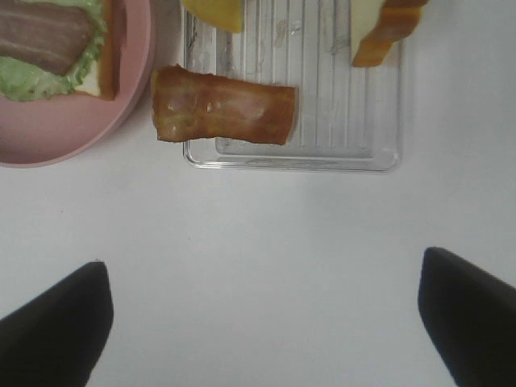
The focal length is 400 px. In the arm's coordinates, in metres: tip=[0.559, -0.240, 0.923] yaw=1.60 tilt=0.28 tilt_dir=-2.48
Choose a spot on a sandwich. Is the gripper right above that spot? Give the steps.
Sandwich: pixel (56, 42)
Where the gripper would land: (293, 188)
Offset right in the image: about -0.169 m
Offset up in the image: about 0.102 m
Image right, in the arm's axes = (cos(yaw), sin(yaw)) = (cos(1.60), sin(1.60)) = (-0.029, 1.000)
Image up, in the arm's axes = (-sin(yaw), cos(yaw)) = (-1.000, -0.029)
Move = offset right * image right + offset up * image up = -0.169 * (-0.029, 1.000) + 0.102 * (-1.000, -0.029) = (-0.097, -0.172) m
Target = tip + move = (0.559, -0.240) + (-0.097, -0.172) = (0.462, -0.412) m
Distance to move = sqrt((-0.097)^2 + (-0.172)^2) = 0.197 m
Lined up (within 0.02 m)? 0.197 >= 0.02, so no
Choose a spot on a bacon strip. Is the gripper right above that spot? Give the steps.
Bacon strip: pixel (196, 105)
Where the gripper would land: (293, 188)
Offset right in the image: about -0.060 m
Offset up in the image: about 0.058 m
Image right, in the arm's axes = (cos(yaw), sin(yaw)) = (cos(1.60), sin(1.60)) = (-0.029, 1.000)
Image up, in the arm's axes = (-sin(yaw), cos(yaw)) = (-1.000, -0.029)
Move = offset right * image right + offset up * image up = -0.060 * (-0.029, 1.000) + 0.058 * (-1.000, -0.029) = (-0.056, -0.062) m
Target = tip + move = (0.559, -0.240) + (-0.056, -0.062) = (0.503, -0.302) m
Distance to move = sqrt((-0.056)^2 + (-0.062)^2) = 0.084 m
Lined up (within 0.02 m)? 0.084 >= 0.02, so no
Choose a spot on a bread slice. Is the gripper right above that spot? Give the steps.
Bread slice: pixel (380, 22)
Where the gripper would land: (293, 188)
Offset right in the image: about 0.044 m
Offset up in the image: about 0.096 m
Image right, in the arm's axes = (cos(yaw), sin(yaw)) = (cos(1.60), sin(1.60)) = (-0.029, 1.000)
Image up, in the arm's axes = (-sin(yaw), cos(yaw)) = (-1.000, -0.029)
Move = offset right * image right + offset up * image up = 0.044 * (-0.029, 1.000) + 0.096 * (-1.000, -0.029) = (-0.097, 0.041) m
Target = tip + move = (0.559, -0.240) + (-0.097, 0.041) = (0.462, -0.199) m
Distance to move = sqrt((-0.097)^2 + 0.041^2) = 0.105 m
Lined up (within 0.02 m)? 0.105 >= 0.02, so no
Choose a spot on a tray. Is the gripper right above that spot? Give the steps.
Tray: pixel (293, 42)
Where the gripper would land: (293, 188)
Offset right in the image: about -0.004 m
Offset up in the image: about 0.105 m
Image right, in the arm's axes = (cos(yaw), sin(yaw)) = (cos(1.60), sin(1.60)) = (-0.029, 1.000)
Image up, in the arm's axes = (-sin(yaw), cos(yaw)) = (-1.000, -0.029)
Move = offset right * image right + offset up * image up = -0.004 * (-0.029, 1.000) + 0.105 * (-1.000, -0.029) = (-0.105, -0.007) m
Target = tip + move = (0.559, -0.240) + (-0.105, -0.007) = (0.454, -0.247) m
Distance to move = sqrt((-0.105)^2 + (-0.007)^2) = 0.105 m
Lined up (within 0.02 m)? 0.105 >= 0.02, so no
